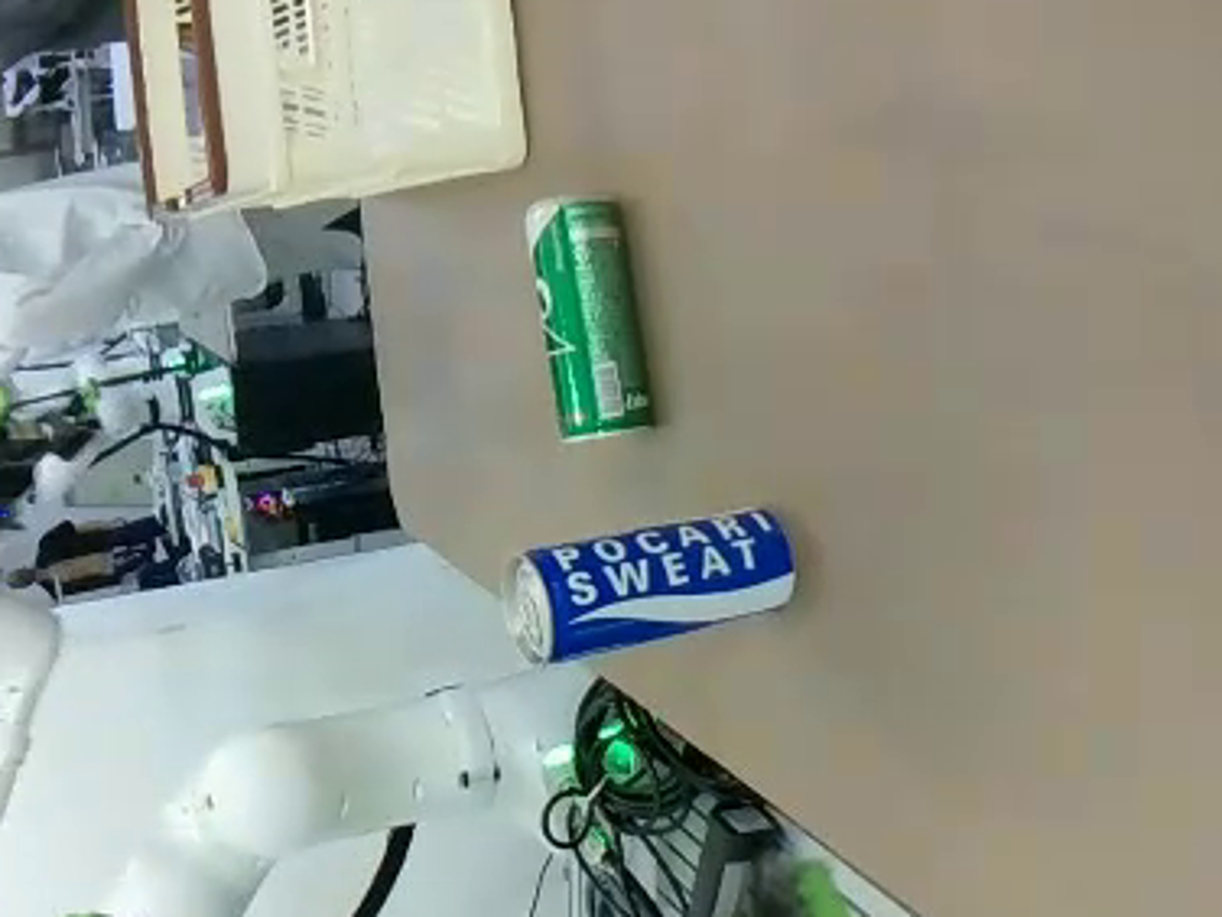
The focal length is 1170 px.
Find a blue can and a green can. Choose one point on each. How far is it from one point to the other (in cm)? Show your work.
Blue can: at (658, 580), depth ≈ 51.3 cm
Green can: at (593, 320), depth ≈ 61.1 cm
Gap in the image plane ≈ 14.1 cm
Depth gap = 61.1 - 51.3 = 9.8 cm
Total distance = √(gap in the image plane² + depth gap²) = √(14.1² + 9.8²) = 17.2 cm
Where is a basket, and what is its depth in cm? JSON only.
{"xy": [352, 1], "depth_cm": 64.5}
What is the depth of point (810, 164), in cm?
46.4
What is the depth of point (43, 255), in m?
1.727
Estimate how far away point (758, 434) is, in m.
0.548
